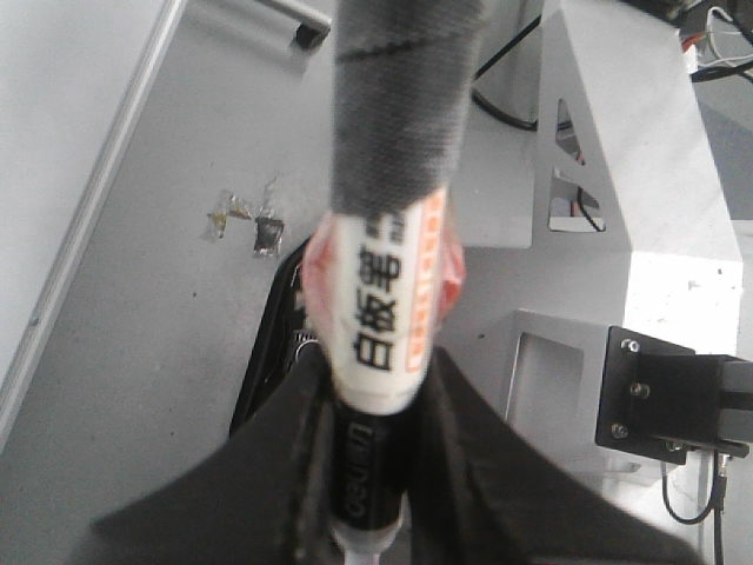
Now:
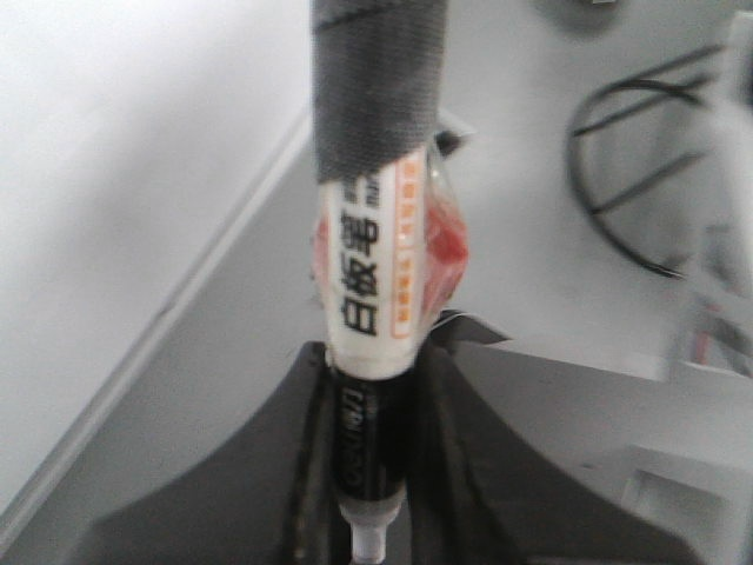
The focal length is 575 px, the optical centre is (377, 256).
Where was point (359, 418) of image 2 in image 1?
moved
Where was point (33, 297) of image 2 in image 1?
out of view
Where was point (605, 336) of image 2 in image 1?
[488, 199]
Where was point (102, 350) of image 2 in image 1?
out of view
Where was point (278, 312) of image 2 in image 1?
[167, 248]
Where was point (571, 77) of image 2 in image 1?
out of view
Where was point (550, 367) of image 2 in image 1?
hidden
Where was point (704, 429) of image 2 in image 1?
[570, 285]
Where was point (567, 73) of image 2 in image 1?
out of view
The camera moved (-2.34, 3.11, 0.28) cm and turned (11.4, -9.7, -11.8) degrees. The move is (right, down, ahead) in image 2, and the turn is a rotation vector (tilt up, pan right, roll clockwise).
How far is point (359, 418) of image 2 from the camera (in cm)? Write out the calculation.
In image 1: it moved, so can't triangulate
Estimated depth ≈ 10.4 cm
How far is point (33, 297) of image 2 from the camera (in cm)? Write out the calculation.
In image 1: out of view, so can't triangulate
Estimated depth ≈ 27.6 cm
